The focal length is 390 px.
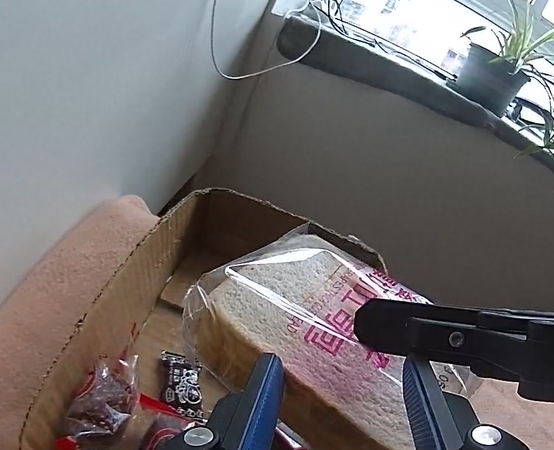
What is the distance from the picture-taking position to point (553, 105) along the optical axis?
0.59m

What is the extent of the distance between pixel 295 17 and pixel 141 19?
43.5cm

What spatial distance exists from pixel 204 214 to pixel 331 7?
86.6 centimetres

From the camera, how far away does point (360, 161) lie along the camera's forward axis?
737 millimetres

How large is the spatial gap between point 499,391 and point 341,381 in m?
0.30

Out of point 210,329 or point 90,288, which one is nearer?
point 210,329

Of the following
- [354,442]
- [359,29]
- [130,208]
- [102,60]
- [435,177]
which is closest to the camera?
[354,442]

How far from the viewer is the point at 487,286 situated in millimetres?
816

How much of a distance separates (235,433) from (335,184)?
2.346 ft

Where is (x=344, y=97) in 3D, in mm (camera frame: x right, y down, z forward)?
(119, -239, 687)

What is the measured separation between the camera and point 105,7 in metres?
0.23

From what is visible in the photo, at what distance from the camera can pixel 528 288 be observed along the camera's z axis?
31.41 inches

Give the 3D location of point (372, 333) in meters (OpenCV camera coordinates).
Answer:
(0.032, 0.037, 0.124)

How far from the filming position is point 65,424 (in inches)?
5.67

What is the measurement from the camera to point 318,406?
4.46 inches

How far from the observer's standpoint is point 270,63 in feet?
2.23

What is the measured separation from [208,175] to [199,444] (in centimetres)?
77.3

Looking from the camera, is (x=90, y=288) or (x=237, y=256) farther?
(x=237, y=256)

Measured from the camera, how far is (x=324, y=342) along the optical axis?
127mm

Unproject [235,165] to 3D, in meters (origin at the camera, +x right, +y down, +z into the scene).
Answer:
(-0.088, -0.123, 0.798)

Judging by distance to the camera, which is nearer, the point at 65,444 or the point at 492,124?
the point at 65,444

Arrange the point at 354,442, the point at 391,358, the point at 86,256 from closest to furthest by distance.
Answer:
the point at 354,442
the point at 391,358
the point at 86,256

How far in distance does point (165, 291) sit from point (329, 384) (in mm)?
200
